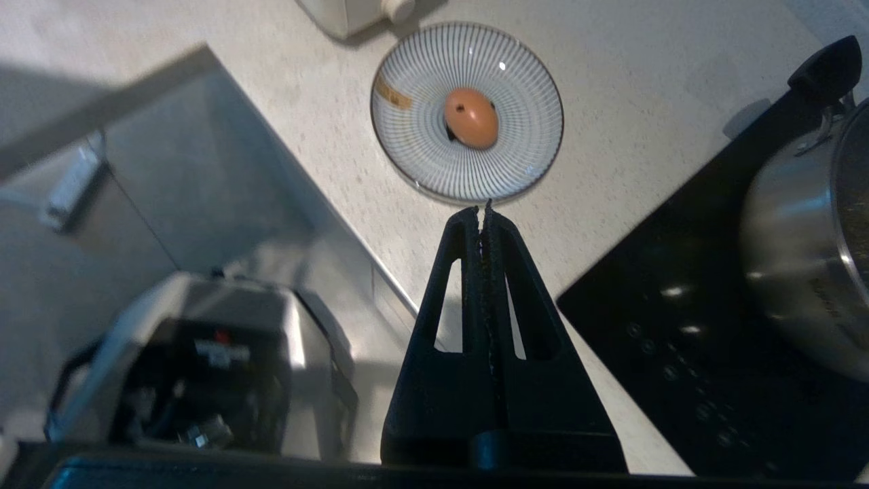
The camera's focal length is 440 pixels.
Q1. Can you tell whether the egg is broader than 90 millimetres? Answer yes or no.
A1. No

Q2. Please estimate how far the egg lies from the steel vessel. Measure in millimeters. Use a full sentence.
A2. Taking depth into account, the egg and the steel vessel are 290 millimetres apart.

